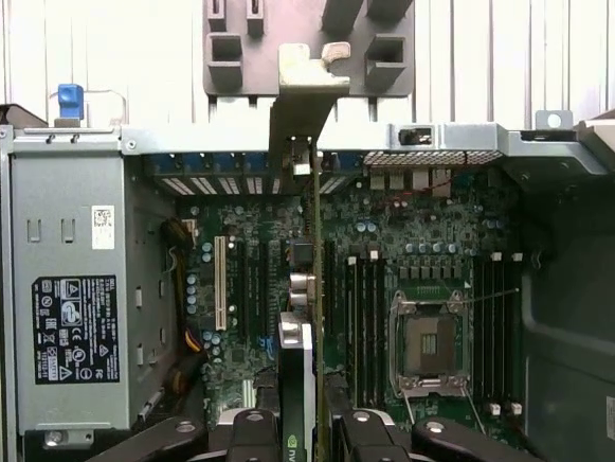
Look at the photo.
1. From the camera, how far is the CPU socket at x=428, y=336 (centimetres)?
39.5
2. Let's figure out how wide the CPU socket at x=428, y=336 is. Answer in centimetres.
7.8
